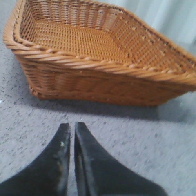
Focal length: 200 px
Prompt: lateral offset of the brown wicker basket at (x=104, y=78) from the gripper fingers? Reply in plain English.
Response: 0.033 m to the right to line up with the brown wicker basket at (x=104, y=78).

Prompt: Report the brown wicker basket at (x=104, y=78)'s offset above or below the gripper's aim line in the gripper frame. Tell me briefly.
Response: Roughly 0.015 m up.

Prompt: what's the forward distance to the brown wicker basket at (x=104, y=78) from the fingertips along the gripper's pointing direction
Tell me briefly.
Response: Roughly 0.085 m ahead of the tips.

